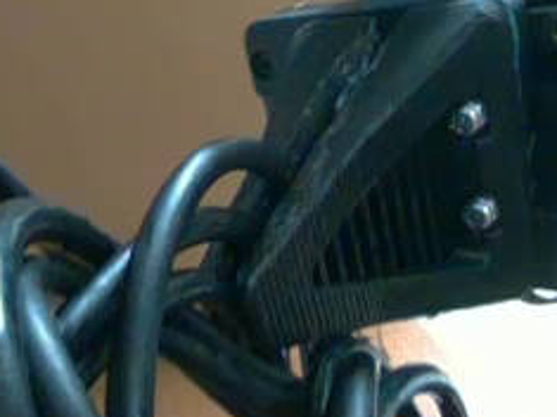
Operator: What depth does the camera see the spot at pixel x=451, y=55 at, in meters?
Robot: It's roughly 0.15 meters from the lens.
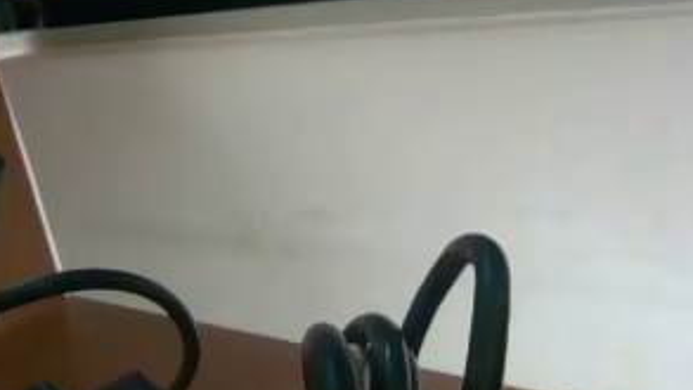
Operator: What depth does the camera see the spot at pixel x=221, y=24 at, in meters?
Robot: It's roughly 0.83 meters from the lens.
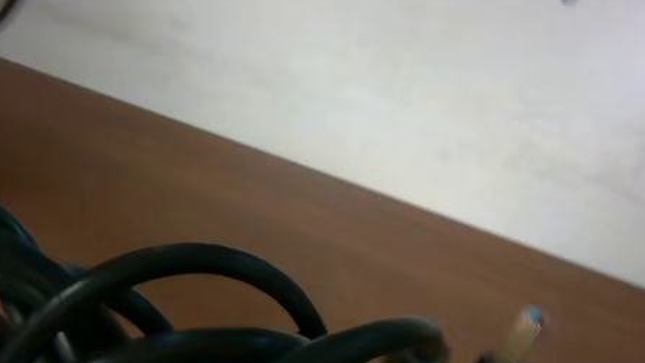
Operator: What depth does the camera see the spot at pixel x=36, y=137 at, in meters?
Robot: It's roughly 0.74 meters from the lens.
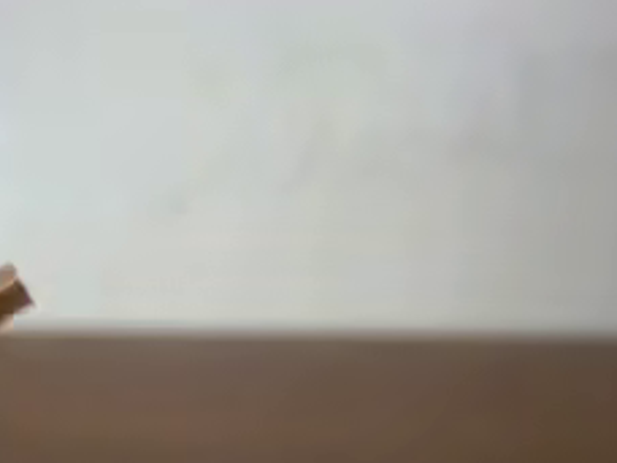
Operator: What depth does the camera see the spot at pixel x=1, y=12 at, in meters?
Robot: It's roughly 0.57 meters from the lens.
